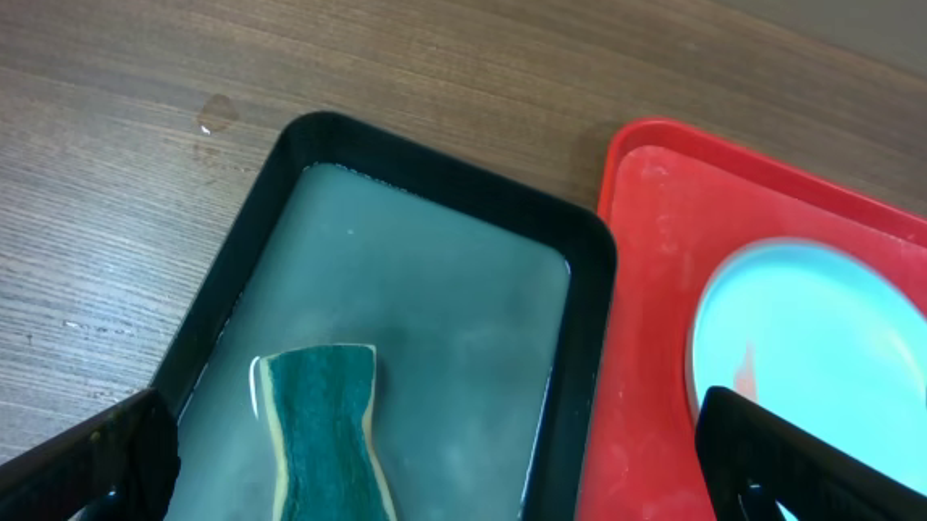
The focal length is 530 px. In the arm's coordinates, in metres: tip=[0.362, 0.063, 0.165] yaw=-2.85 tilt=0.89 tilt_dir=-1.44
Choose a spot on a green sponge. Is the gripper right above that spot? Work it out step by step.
Green sponge: pixel (323, 434)
Going straight down, the gripper lands at: (366, 444)
Error right in the picture: about -0.020 m
Error up in the picture: about 0.004 m
Picture right, in the arm's axes = (cos(yaw), sin(yaw)) = (cos(-2.85), sin(-2.85)) = (-0.958, -0.287)
Picture up, in the arm's axes = (-sin(yaw), cos(yaw)) = (0.287, -0.958)
Move = error right * picture right + error up * picture up = -0.020 * (-0.958, -0.287) + 0.004 * (0.287, -0.958) = (0.020, 0.002) m
Target = tip + move = (0.362, 0.063) + (0.020, 0.002) = (0.382, 0.065) m
Length of the move = sqrt(0.020^2 + 0.002^2) = 0.02010 m
Lined up (within 0.02 m)? 0.02010 >= 0.02, so no
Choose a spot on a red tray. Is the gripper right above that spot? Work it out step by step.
Red tray: pixel (654, 295)
Going straight down, the gripper lands at: (366, 444)
Error right in the picture: about 0.170 m
Error up in the picture: about 0.088 m
Picture right, in the arm's axes = (cos(yaw), sin(yaw)) = (cos(-2.85), sin(-2.85)) = (-0.958, -0.287)
Picture up, in the arm's axes = (-sin(yaw), cos(yaw)) = (0.287, -0.958)
Move = error right * picture right + error up * picture up = 0.170 * (-0.958, -0.287) + 0.088 * (0.287, -0.958) = (-0.138, -0.133) m
Target = tip + move = (0.362, 0.063) + (-0.138, -0.133) = (0.224, -0.070) m
Length of the move = sqrt((-0.138)^2 + (-0.133)^2) = 0.192 m
Lined up (within 0.02 m)? 0.192 >= 0.02, so no
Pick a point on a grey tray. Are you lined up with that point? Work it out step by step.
Grey tray: pixel (436, 278)
Going straight down, the gripper lands at: (366, 444)
Error right in the picture: about 0.035 m
Error up in the picture: about 0.089 m
Picture right, in the arm's axes = (cos(yaw), sin(yaw)) = (cos(-2.85), sin(-2.85)) = (-0.958, -0.287)
Picture up, in the arm's axes = (-sin(yaw), cos(yaw)) = (0.287, -0.958)
Move = error right * picture right + error up * picture up = 0.035 * (-0.958, -0.287) + 0.089 * (0.287, -0.958) = (-0.008, -0.095) m
Target = tip + move = (0.362, 0.063) + (-0.008, -0.095) = (0.354, -0.032) m
Length of the move = sqrt((-0.008)^2 + (-0.095)^2) = 0.095 m
Lined up (within 0.02 m)? 0.095 >= 0.02, so no
